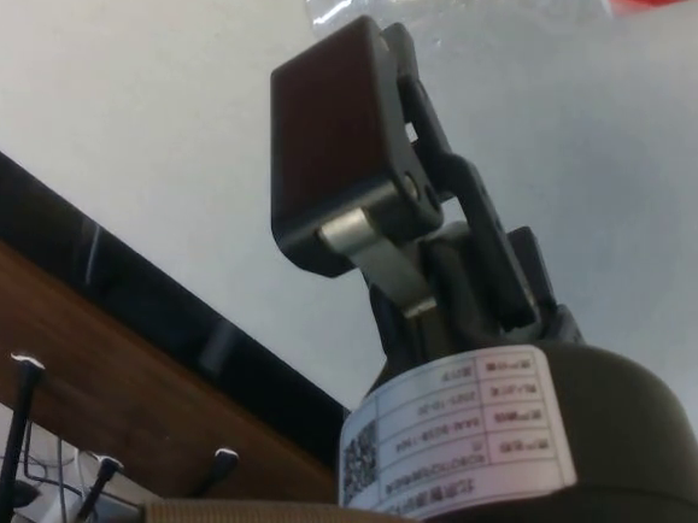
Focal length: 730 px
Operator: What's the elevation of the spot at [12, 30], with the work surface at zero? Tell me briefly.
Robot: Measured up from the work surface, the spot at [12, 30] is at 0.0 centimetres.
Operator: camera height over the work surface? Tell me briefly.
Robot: The lens's height over the work surface is 28.9 centimetres.
